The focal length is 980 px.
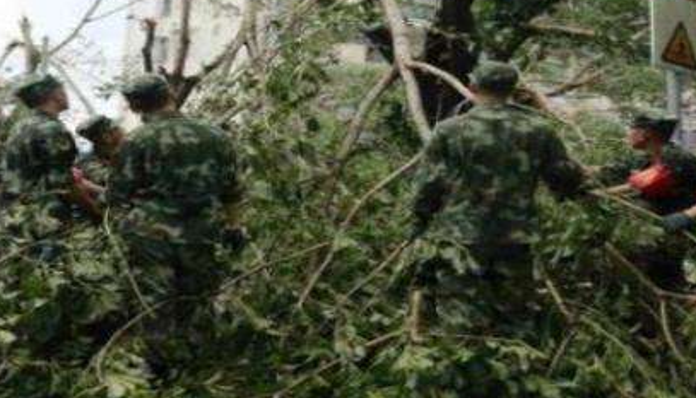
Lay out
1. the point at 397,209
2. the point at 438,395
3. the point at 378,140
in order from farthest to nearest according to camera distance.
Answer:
the point at 378,140 → the point at 397,209 → the point at 438,395

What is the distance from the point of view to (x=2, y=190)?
5199 mm

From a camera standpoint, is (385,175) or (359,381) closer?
(359,381)

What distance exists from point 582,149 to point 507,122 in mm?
1284

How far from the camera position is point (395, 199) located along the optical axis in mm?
5716

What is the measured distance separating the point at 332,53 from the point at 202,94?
3.11 feet

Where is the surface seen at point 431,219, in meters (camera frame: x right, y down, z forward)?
(0.39, 0.10, 4.61)

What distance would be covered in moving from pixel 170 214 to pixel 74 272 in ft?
1.64

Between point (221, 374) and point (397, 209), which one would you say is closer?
point (221, 374)

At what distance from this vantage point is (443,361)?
410 cm

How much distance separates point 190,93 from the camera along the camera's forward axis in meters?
7.17

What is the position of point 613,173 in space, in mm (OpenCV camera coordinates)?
(1442, -140, 5323)

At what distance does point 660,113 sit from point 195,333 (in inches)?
102

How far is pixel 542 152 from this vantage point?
14.4 feet

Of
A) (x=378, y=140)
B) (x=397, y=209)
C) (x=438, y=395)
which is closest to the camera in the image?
(x=438, y=395)

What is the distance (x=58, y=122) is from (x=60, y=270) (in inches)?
35.7

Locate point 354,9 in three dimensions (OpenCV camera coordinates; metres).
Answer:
(0.05, -1.31, 6.71)

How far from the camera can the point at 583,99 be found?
1050 centimetres

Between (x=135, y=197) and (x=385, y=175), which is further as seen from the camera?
(x=385, y=175)

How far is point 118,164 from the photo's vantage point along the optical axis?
4.66m

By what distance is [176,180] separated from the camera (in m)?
4.60

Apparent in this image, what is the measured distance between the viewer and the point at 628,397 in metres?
4.09

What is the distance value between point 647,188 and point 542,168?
3.06ft
